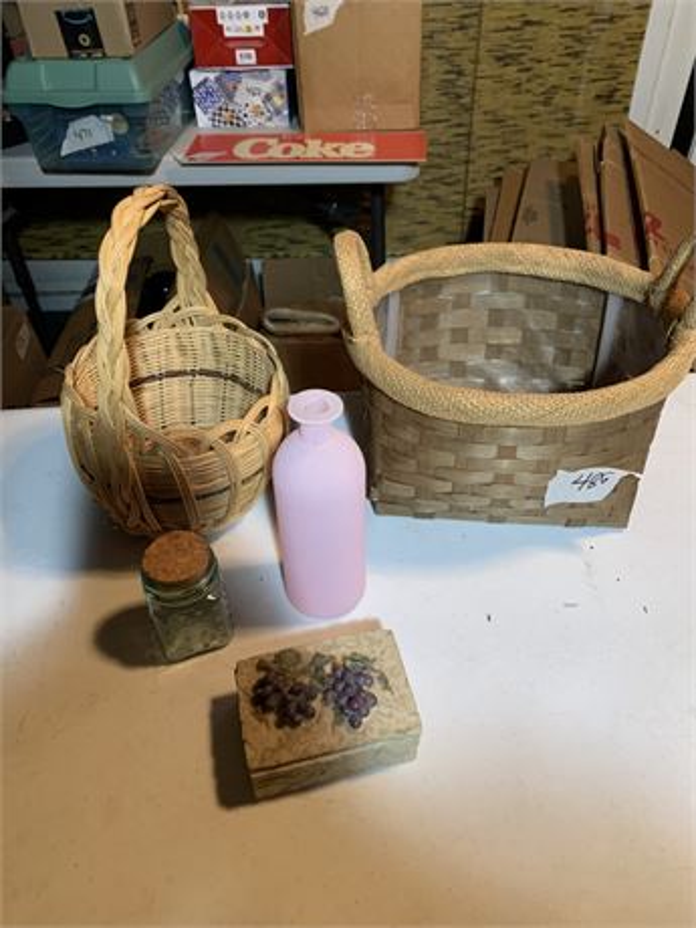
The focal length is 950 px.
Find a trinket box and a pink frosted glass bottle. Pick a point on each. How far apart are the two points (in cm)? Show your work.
Trinket box: at (325, 713), depth ≈ 79.2 cm
Pink frosted glass bottle: at (321, 509), depth ≈ 84.5 cm
Difference in the image plane ≈ 16.7 cm
Depth difference = 84.5 - 79.2 = 5.3 cm
Straight-line distance = sqrt(difference in the image plane^2 + depth difference^2) = sqrt(16.7^2 + 5.3^2) = 17.5 cm
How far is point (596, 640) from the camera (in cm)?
90.4
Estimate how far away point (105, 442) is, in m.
0.862
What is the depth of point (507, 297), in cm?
107.8
